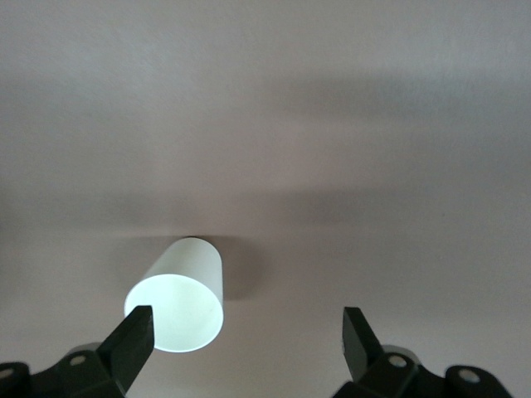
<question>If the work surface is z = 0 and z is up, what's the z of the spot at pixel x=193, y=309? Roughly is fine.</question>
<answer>approx. 75 mm</answer>
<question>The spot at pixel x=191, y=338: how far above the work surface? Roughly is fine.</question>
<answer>approx. 81 mm</answer>
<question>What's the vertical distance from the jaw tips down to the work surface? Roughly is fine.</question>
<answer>approx. 159 mm</answer>
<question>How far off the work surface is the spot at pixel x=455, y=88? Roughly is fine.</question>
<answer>approx. 0 mm</answer>
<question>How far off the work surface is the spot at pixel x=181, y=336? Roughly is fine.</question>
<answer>approx. 81 mm</answer>
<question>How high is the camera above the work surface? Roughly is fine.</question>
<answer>approx. 289 mm</answer>
